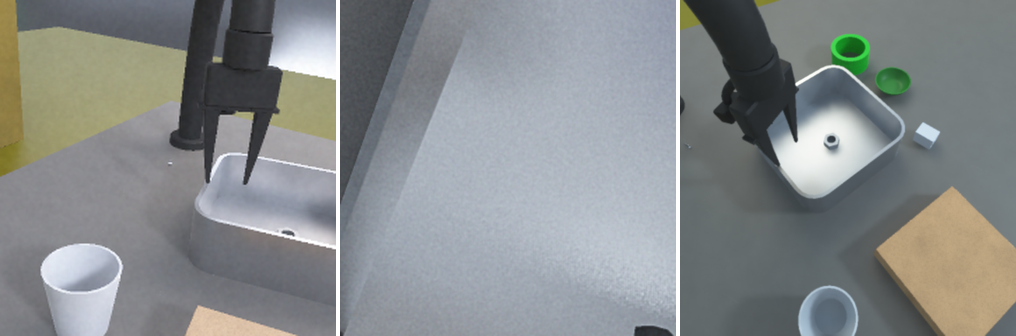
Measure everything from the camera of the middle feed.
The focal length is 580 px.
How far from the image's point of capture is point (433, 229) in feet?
0.625

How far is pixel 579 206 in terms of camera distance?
0.194m

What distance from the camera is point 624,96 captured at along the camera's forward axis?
0.590 feet

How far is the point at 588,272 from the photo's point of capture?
0.205 m

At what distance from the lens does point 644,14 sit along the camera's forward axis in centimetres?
17.0

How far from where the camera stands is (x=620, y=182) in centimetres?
19.2

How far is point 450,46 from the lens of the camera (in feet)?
0.277

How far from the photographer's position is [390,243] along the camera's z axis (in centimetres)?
19.1

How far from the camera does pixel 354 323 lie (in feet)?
0.664
